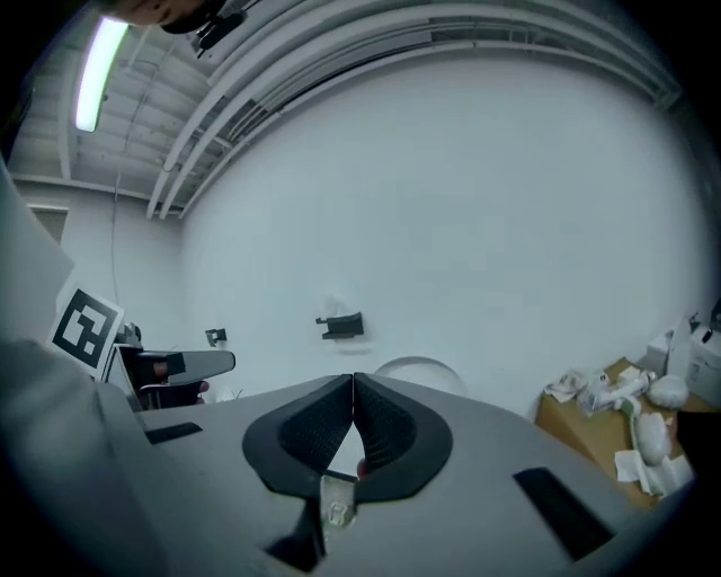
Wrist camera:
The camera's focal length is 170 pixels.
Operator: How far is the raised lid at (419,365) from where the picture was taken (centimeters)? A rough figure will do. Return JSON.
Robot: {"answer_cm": 46}
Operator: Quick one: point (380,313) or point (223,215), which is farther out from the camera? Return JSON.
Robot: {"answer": "point (223,215)"}
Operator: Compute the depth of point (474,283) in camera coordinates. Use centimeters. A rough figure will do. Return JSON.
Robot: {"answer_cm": 52}
